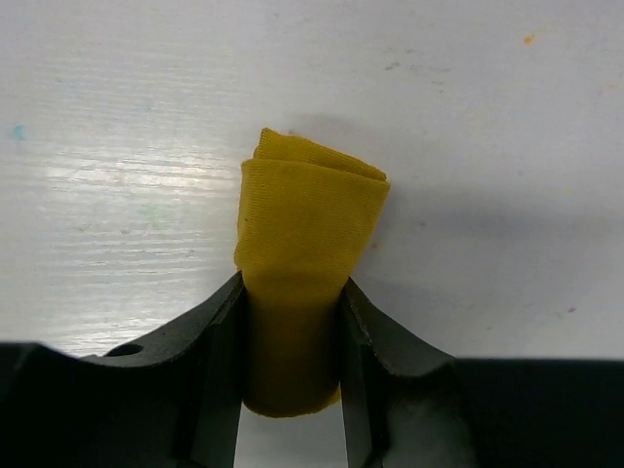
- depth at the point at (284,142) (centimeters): 12.0
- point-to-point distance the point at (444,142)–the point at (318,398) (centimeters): 11.3
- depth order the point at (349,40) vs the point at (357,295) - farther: point at (349,40)
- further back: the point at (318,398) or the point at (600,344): point at (600,344)
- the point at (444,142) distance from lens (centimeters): 16.1
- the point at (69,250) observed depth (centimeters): 14.9
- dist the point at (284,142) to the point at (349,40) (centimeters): 6.5
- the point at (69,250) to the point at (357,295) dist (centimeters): 11.4
